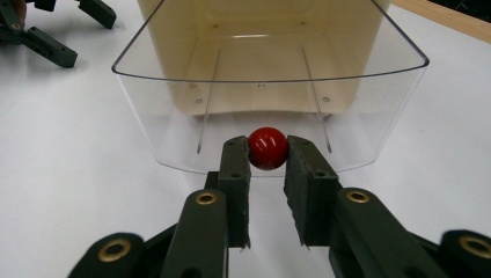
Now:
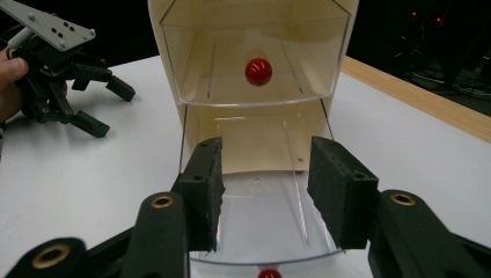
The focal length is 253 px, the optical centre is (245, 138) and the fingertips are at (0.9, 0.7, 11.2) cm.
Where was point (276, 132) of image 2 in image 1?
[291, 59]
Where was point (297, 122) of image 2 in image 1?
[318, 44]
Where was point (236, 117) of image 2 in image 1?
[238, 36]
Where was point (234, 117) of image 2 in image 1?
[235, 36]
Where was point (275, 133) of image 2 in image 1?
[290, 60]
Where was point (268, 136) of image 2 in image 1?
[281, 64]
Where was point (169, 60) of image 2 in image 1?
out of view
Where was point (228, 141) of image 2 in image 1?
[231, 73]
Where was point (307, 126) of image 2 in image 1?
[332, 51]
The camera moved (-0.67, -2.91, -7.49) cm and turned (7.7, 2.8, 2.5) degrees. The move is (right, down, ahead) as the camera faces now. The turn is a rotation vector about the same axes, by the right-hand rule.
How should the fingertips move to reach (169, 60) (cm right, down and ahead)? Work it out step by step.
Match in image 1: out of view, so can't triangulate
Estimated depth ≈ 17.5 cm
Right of the camera = (x − centre x) × depth ÷ focal length = (169 − 245) × 17.5 ÷ 253 = -5.3 cm
Down from the camera = (y − centre y) × depth ÷ focal length = (60 − 138) × 17.5 ÷ 253 = -5.4 cm
Offset = (right, down, depth) − fingertips = (-5.3, -5.4, 17.5) − (0.9, 0.7, 11.2) = (-6.2, -6.1, 6.3) cm
Would the fingertips close on that exact spot? no
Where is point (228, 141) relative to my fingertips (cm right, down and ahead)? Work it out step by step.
Match in image 1: (231, 73)
Lens distortion: small
With the camera's turn undone = (231, 73) rotated by (-7.7, -2.8, -2.5) degrees = (217, 109)
Parallax in y = 109 − 141 = -32 px
Pixels from centre = 109 − 138 = -29 px
Depth = (focal length × move down − pixels from centre × move ahead) ÷ parallax = (253 × (-2.91) − (-29) × (-7.49)) ÷ (-32) = (-736.23 − 217.21) ÷ (-32) = -953.44 ÷ (-32) = 29.8 cm
Right of the camera = (x − centre x) × depth ÷ focal length = (228 − 245) × 29.8 ÷ 253 = -2.0 cm
Down from the camera = (y − centre y) × depth ÷ focal length = (141 − 138) × 29.8 ÷ 253 = 0.4 cm
Offset = (right, down, depth) − fingertips = (-2.0, 0.4, 29.8) − (0.9, 0.7, 11.2) = (-2.9, -0.3, 18.6) cm
Would the fingertips close on that exact spot? no
